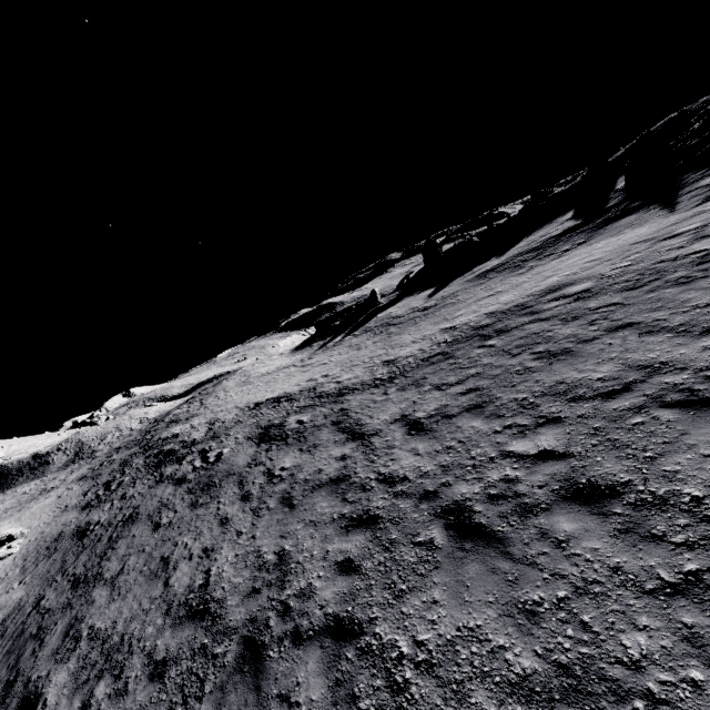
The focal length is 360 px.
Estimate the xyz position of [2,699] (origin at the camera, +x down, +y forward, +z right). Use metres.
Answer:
(8.09, 8.34, -8.27)

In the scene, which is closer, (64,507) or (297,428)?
(297,428)

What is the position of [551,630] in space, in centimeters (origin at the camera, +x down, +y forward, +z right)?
(302, 389, 216)

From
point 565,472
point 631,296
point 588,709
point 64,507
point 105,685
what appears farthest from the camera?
point 64,507

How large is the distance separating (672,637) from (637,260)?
13.5 m

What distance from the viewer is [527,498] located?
5660mm

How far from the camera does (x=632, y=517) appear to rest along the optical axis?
451 centimetres

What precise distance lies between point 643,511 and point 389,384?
34.3 feet

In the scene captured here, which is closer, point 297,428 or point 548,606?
point 548,606

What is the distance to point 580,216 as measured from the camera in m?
28.9

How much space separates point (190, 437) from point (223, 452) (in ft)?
21.9

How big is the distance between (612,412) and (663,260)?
27.9 feet

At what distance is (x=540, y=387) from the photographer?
330 inches

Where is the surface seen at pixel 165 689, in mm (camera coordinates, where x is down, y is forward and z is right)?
(5841, 6199, -3303)

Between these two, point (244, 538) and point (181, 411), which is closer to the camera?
point (244, 538)

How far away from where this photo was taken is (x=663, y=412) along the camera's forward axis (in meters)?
5.76

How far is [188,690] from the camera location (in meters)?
5.93

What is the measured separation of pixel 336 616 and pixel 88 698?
19.1 ft

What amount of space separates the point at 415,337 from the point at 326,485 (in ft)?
42.5

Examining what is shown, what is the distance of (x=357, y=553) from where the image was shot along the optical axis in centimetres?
664

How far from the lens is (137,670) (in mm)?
7000

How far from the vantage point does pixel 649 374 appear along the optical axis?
22.2ft

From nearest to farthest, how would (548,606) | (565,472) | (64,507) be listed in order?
(548,606), (565,472), (64,507)
